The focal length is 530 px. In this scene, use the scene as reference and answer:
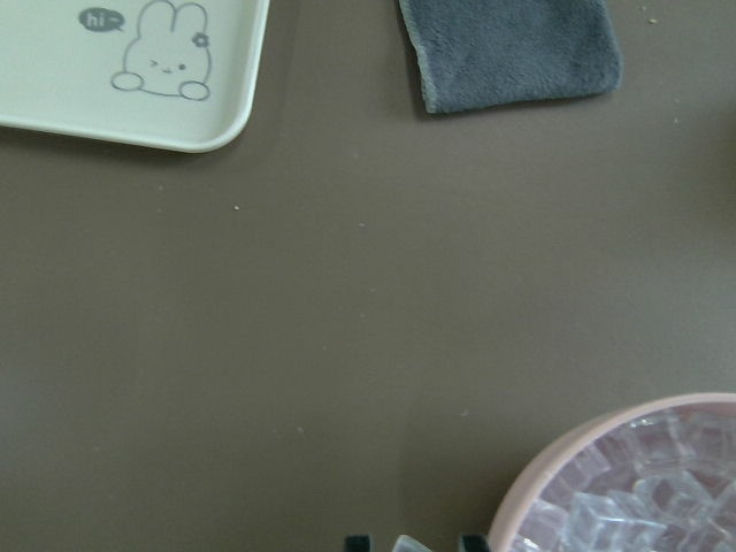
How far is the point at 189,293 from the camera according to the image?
0.309 m

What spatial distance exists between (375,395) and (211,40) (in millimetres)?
239

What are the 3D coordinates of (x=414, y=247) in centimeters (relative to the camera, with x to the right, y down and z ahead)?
(2.7, -1.6, 31.7)

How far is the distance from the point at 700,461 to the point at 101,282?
0.324m

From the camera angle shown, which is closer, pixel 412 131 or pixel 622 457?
pixel 622 457

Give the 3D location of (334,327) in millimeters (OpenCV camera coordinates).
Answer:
(-20, 31, 309)

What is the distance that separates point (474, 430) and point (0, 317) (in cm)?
27.9

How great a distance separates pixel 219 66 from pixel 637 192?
268 millimetres

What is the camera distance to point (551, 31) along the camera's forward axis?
1.084 ft

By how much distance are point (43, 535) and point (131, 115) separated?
0.244 metres

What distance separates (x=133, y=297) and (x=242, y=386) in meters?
0.082

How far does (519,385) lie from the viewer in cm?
30.7

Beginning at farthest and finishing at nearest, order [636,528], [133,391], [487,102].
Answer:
[487,102] > [133,391] > [636,528]

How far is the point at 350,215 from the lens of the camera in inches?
12.54

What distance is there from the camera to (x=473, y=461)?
30.0cm

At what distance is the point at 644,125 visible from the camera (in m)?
0.331

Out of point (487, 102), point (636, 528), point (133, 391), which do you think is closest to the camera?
point (636, 528)

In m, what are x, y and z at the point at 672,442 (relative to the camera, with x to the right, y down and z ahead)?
(0.137, 0.076, 0.241)

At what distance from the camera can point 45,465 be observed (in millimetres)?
294

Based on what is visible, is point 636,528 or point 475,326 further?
point 475,326

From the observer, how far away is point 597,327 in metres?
0.313

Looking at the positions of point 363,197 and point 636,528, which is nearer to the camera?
point 636,528

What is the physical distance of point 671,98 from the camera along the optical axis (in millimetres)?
334
